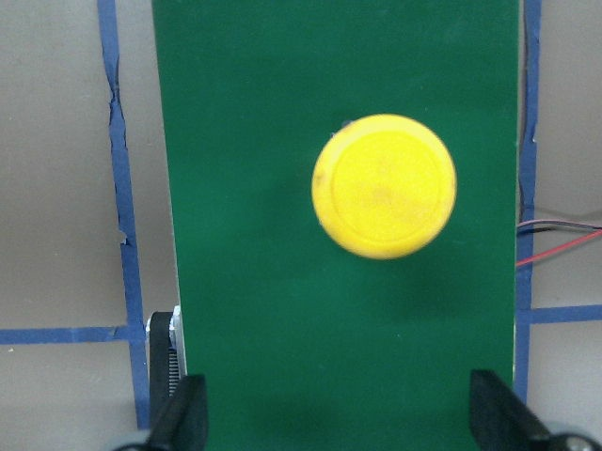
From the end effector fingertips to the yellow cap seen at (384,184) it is 7.4 centimeters.
